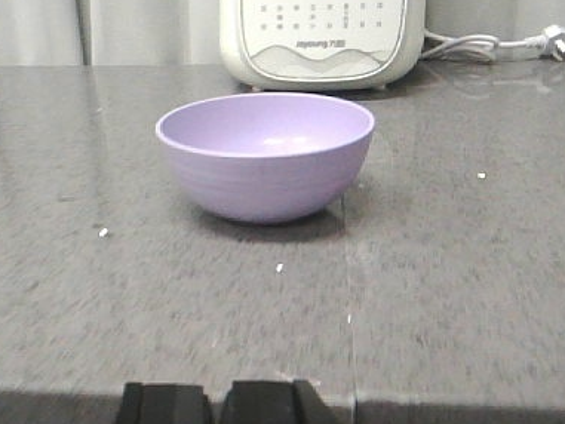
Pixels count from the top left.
Q1. Is the surface at column 349, row 334 less than 8 in away from where the picture was taken?
A1. no

Q2. How far from the camera would you say the surface at column 49, row 212 is? Reply in plain English.
A2. The z-distance from the camera to the surface at column 49, row 212 is 18.8 in.

Q3. Quick one: the surface at column 254, row 36 or the surface at column 163, row 144, which is farther out from the camera? Reply in plain English.
A3. Of the surface at column 163, row 144 and the surface at column 254, row 36, the camera is farther from the surface at column 254, row 36.

Q4. Give me the range from the camera to the surface at column 396, row 289. Reply in plain English.
A4. The surface at column 396, row 289 is at a depth of 15.0 in.

Q5. Tell me how far into the scene the surface at column 101, row 171 sits, measured from the camera. Reply in plain English.
A5. In this image, the depth of the surface at column 101, row 171 is roughly 21.7 in.

